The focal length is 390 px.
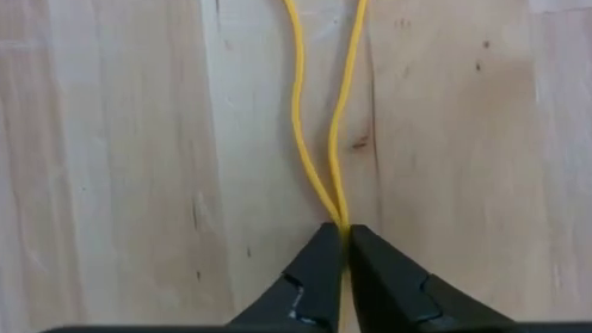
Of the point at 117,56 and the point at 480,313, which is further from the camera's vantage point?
the point at 117,56

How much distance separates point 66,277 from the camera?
0.09 metres

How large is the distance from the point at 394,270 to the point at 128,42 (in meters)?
0.07

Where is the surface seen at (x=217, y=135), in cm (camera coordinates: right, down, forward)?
(-1.7, -0.7, 8.6)

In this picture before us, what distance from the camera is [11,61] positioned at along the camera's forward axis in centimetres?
8.7

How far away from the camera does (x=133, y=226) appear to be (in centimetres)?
8.8

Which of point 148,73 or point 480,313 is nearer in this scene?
point 480,313

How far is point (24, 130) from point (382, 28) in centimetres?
8.1

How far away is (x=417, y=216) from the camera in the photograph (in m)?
0.09

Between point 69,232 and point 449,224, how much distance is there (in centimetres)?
8.5

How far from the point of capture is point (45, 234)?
89mm

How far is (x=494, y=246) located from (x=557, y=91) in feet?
0.12

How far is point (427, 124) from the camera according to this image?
3.28 inches

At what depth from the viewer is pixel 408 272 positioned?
0.07m

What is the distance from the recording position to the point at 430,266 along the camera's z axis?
86 millimetres

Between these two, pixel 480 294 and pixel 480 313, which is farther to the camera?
pixel 480 294

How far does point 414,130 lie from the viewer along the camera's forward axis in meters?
0.08

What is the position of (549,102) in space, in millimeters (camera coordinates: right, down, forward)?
(55, -14, 81)

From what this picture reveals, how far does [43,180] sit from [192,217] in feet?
0.11

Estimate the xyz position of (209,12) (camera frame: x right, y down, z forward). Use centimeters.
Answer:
(-1.8, -3.2, 8.4)

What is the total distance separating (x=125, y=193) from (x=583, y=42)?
0.343 ft
